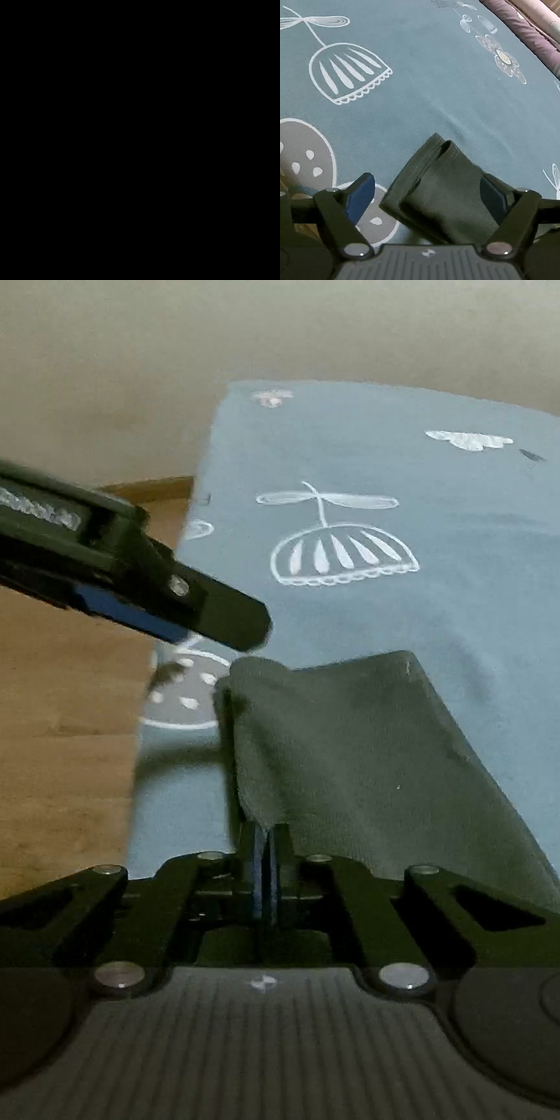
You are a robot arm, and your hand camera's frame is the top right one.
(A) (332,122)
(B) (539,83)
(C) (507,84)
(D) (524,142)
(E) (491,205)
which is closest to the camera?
(E) (491,205)

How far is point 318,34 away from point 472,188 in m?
0.248

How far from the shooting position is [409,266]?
5.8 cm

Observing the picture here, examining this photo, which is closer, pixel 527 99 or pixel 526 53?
pixel 527 99

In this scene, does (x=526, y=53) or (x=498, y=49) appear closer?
(x=498, y=49)

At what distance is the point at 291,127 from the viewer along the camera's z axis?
0.179 metres

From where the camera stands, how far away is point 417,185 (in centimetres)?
21.2

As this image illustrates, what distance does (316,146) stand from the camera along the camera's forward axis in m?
0.184

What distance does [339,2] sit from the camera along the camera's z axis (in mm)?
313

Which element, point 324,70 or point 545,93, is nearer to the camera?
point 324,70

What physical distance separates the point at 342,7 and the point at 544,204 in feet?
1.163

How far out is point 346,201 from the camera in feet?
0.333

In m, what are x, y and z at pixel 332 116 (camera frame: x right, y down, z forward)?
(-0.079, -0.021, 0.208)

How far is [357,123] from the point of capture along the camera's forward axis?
219mm

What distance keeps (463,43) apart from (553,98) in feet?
1.276

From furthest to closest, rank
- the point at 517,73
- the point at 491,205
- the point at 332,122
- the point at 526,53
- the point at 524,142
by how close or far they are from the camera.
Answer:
1. the point at 526,53
2. the point at 517,73
3. the point at 524,142
4. the point at 332,122
5. the point at 491,205

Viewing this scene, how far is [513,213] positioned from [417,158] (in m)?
0.154

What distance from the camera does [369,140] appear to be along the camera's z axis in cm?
21.6

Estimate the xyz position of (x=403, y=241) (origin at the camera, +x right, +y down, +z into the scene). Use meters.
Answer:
(-0.013, 0.079, 0.177)

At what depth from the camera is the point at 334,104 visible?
0.709 feet

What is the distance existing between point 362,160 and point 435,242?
92mm

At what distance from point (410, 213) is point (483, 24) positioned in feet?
2.166

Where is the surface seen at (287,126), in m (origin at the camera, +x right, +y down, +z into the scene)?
(-0.107, -0.009, 0.177)
